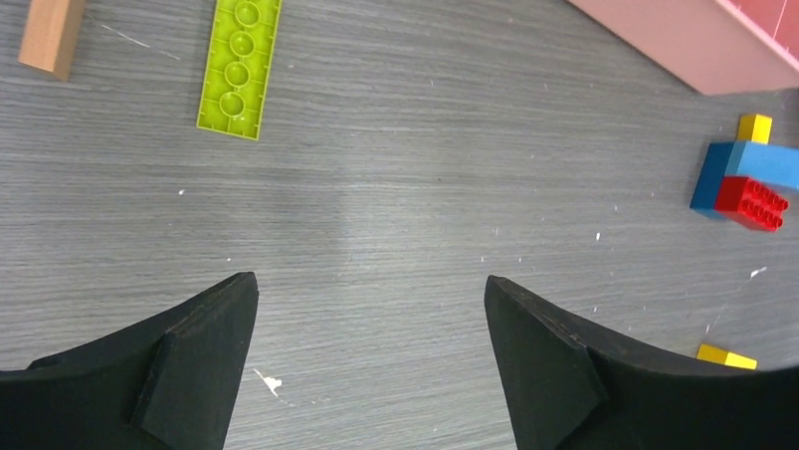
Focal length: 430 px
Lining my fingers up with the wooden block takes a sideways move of 14 cm to the left.
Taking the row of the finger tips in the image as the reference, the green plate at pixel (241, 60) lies above it.
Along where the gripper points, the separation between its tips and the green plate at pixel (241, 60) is 14 cm.
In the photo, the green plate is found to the left of the gripper.
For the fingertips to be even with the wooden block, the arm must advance 10 cm.
